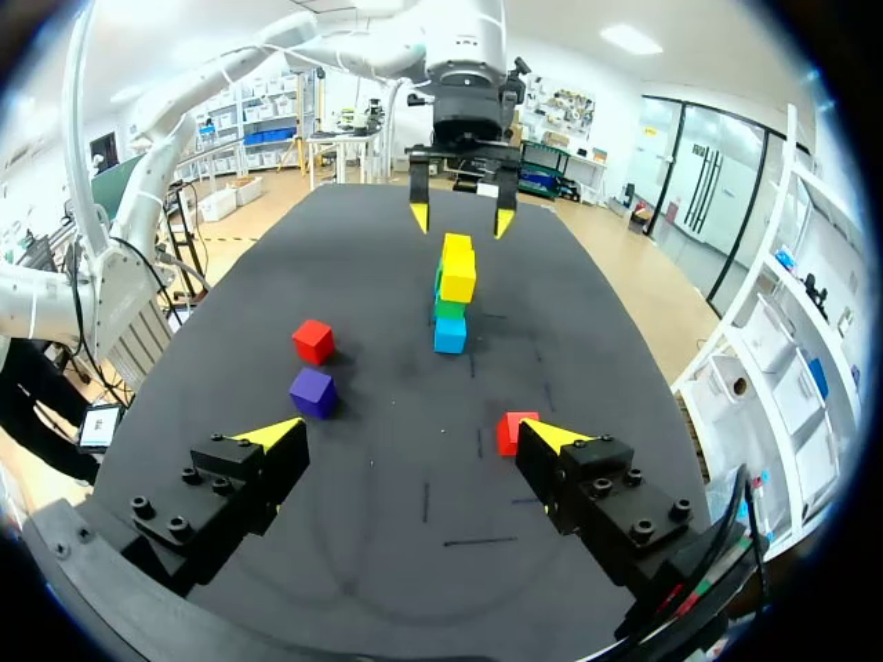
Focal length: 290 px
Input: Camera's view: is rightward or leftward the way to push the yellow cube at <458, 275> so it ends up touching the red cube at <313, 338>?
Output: Leftward
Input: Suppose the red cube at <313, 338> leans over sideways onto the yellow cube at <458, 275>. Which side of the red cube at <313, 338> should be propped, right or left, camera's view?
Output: Right
